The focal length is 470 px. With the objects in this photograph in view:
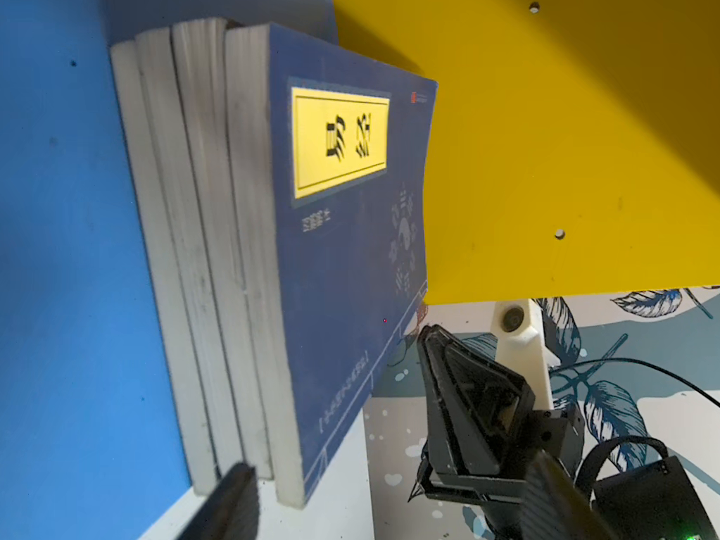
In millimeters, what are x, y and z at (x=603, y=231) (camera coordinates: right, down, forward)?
(145, -22, 273)

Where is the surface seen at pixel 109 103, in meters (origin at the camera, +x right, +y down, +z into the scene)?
(-0.071, -0.045, 0.135)

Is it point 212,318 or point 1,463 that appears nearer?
point 1,463

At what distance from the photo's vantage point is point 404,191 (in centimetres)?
24.4

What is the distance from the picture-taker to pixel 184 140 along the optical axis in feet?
0.423

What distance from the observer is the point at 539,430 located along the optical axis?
0.307 m

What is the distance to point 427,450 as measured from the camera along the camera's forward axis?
0.327 m

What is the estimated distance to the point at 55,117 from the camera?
121 millimetres

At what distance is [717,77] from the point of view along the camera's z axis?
23.9 centimetres

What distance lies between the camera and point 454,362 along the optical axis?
1.001 feet

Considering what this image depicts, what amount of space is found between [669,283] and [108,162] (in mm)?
285

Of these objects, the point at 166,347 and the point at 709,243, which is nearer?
the point at 166,347

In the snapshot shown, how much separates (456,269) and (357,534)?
1.510 ft

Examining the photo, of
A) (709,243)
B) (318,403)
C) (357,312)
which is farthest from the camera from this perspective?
(709,243)

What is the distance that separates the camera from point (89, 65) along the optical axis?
13.0 centimetres

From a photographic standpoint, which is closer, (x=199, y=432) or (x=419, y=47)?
(x=199, y=432)

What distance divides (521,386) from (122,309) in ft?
0.828

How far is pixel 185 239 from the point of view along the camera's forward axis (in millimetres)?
138

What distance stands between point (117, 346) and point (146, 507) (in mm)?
44

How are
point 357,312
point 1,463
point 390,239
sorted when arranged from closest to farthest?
point 1,463 → point 357,312 → point 390,239

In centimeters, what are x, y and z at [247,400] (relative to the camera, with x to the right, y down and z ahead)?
(-3.2, 3.4, 14.6)

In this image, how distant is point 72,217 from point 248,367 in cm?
5.9

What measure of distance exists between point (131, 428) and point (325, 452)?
0.191 ft
